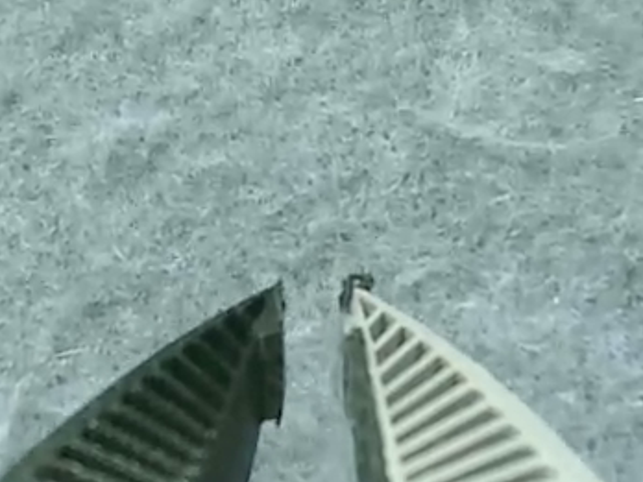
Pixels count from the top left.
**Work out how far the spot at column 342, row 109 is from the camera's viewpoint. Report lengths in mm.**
160

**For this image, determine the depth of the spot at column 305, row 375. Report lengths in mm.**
158

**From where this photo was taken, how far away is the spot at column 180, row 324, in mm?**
163

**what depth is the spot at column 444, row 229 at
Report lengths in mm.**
155

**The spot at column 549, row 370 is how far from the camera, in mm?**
150

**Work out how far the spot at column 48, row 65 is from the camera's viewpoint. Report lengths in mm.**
173

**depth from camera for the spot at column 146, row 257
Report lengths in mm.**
166

